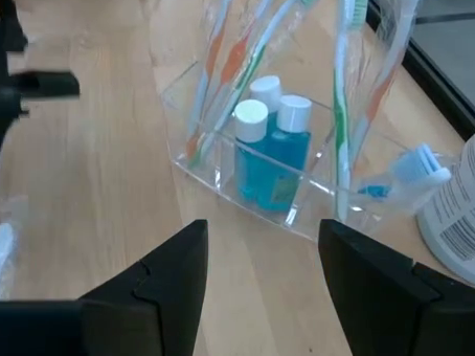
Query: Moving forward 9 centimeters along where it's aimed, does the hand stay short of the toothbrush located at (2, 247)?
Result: yep
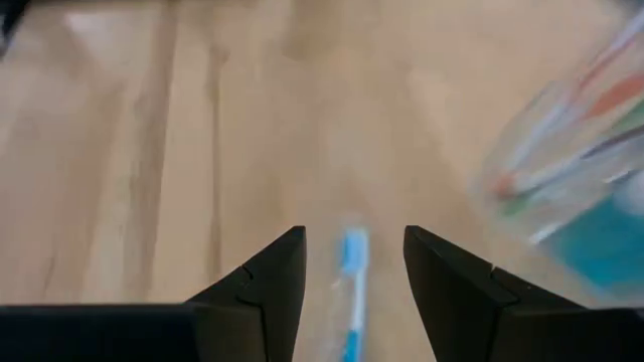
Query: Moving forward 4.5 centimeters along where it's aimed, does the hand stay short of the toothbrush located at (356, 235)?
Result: yep
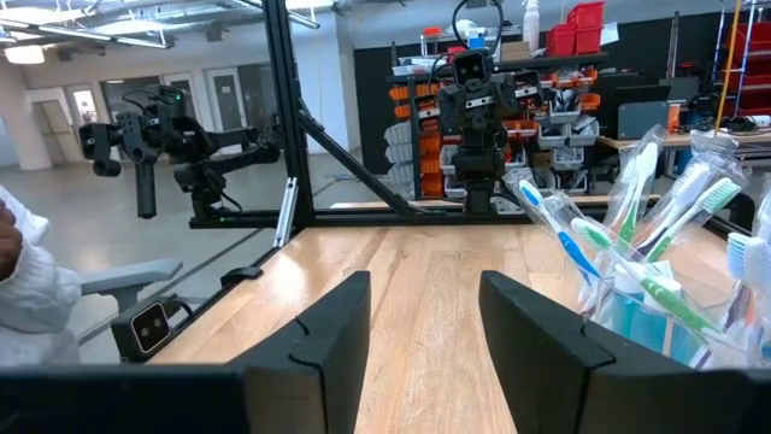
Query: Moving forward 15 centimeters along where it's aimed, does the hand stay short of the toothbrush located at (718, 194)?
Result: yep
